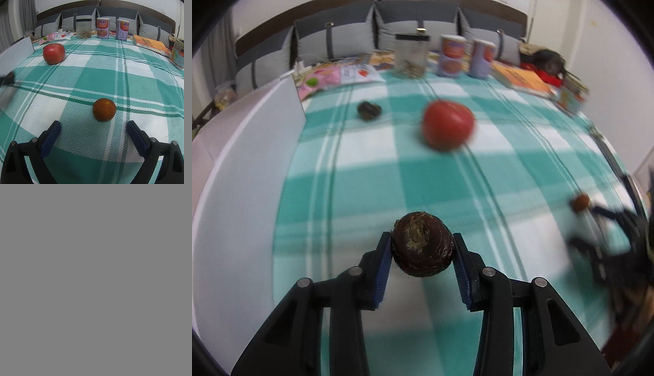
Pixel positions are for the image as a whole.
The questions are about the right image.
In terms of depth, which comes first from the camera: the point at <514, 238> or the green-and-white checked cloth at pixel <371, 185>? point at <514, 238>
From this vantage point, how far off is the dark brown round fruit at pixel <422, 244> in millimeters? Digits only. 102
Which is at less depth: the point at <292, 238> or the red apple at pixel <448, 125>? point at <292, 238>
